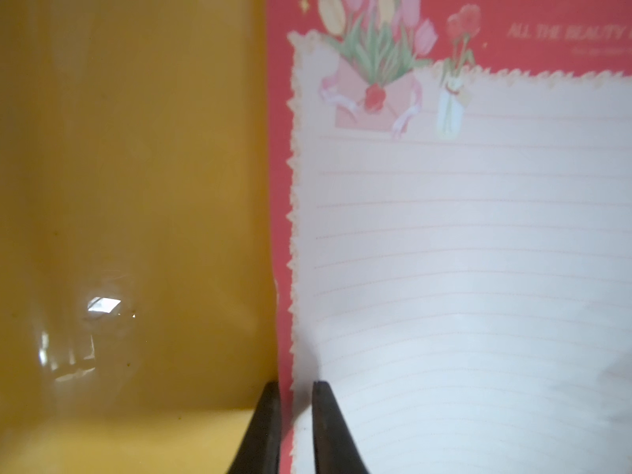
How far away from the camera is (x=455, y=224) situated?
90 millimetres

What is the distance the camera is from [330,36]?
0.065 m

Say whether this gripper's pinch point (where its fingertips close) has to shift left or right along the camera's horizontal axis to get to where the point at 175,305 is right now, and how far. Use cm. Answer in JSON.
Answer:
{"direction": "left", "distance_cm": 3.4}

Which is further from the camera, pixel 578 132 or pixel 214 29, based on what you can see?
pixel 578 132

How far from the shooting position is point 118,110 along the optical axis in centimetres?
5.7

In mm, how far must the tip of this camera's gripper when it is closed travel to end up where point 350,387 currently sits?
20

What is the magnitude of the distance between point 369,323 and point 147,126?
3.34 inches

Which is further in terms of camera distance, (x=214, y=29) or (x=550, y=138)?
(x=550, y=138)

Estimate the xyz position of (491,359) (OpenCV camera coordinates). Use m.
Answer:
(0.066, 0.044, 0.107)

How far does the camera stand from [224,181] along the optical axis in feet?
0.235

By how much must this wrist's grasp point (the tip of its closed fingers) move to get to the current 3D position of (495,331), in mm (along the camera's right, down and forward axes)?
(74, -19, 10)

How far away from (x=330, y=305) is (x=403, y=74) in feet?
0.212

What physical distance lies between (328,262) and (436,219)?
36mm

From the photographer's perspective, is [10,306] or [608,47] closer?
[10,306]

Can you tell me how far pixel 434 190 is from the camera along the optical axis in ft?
0.277

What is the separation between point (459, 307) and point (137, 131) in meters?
0.111

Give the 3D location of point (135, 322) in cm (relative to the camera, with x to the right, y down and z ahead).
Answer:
(-5.2, 2.3, 7.2)

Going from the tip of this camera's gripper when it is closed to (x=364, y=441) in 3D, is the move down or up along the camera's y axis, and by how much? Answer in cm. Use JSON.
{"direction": "down", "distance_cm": 2.5}

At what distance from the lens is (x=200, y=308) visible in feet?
0.257

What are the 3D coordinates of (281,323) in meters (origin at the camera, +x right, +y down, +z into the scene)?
(-0.011, 0.025, 0.082)

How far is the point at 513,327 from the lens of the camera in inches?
4.09

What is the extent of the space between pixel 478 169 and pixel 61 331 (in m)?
0.125

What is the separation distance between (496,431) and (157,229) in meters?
0.152

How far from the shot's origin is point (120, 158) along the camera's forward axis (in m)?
0.060

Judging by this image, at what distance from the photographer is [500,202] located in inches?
3.56
